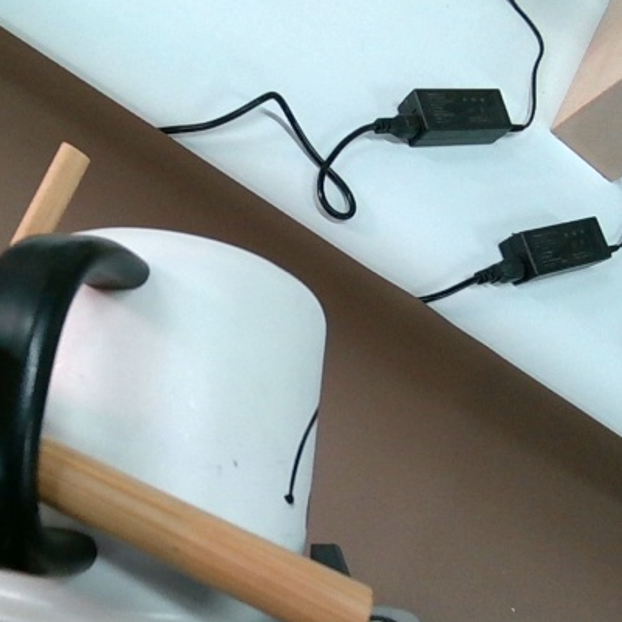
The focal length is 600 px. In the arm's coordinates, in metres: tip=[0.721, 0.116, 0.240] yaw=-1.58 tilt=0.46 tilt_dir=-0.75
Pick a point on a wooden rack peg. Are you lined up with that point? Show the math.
Wooden rack peg: pixel (198, 545)
Spot straight below the gripper: (195, 575)
Offset right in the picture ~ -0.020 m
Offset up in the picture ~ 0.014 m
Picture right, in the arm's axes = (cos(yaw), sin(yaw)) = (cos(-1.58), sin(-1.58)) = (-0.009, -1.000)
Picture up, in the arm's axes = (-sin(yaw), cos(yaw)) = (1.000, -0.009)
Move = offset right * picture right + offset up * picture up = -0.020 * (-0.009, -1.000) + 0.014 * (1.000, -0.009) = (0.014, 0.020) m
Goal = tip + move = (0.721, 0.116) + (0.014, 0.020) = (0.735, 0.136) m
Distance to move = sqrt(0.014**2 + 0.020**2) = 0.024 m
Lined up (within 0.02 m)? 0.024 >= 0.02, so no
